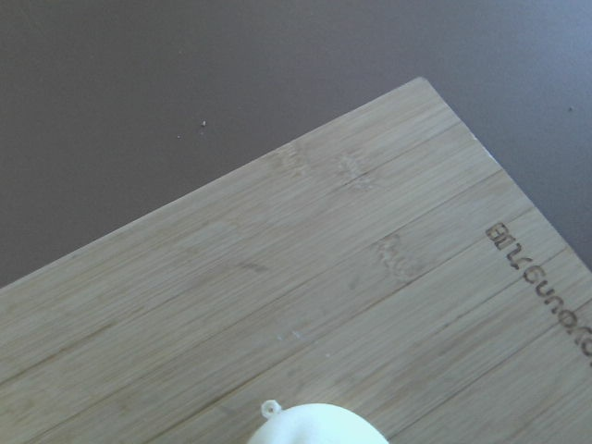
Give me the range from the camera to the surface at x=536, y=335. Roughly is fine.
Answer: The depth is 178 mm.
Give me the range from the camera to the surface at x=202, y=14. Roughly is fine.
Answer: The depth is 260 mm.
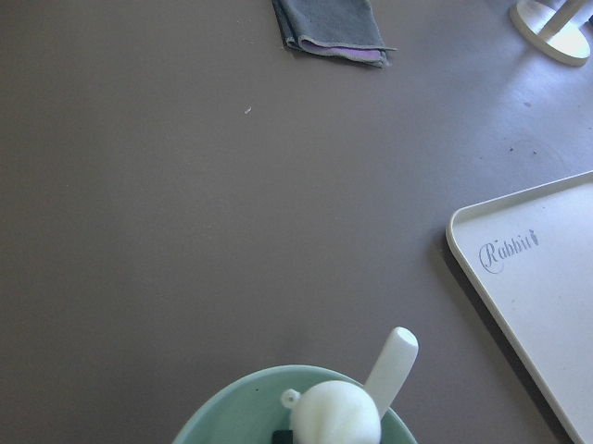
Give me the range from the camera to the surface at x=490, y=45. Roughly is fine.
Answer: The depth is 609 mm.
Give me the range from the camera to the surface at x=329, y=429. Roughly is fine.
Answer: The depth is 166 mm.
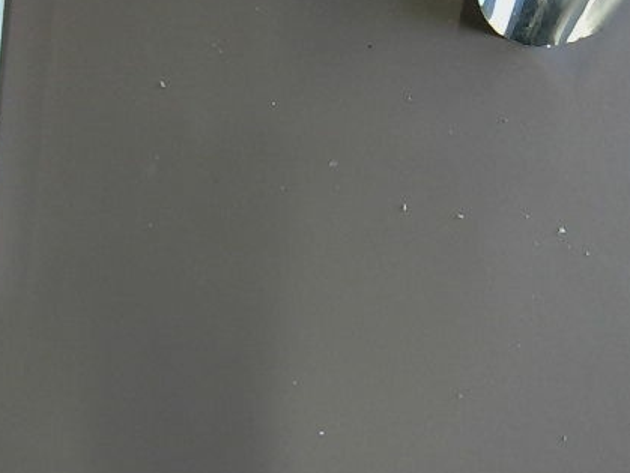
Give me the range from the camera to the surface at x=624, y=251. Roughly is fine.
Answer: The depth is 351 mm.
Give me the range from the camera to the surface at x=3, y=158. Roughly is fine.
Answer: The depth is 359 mm.
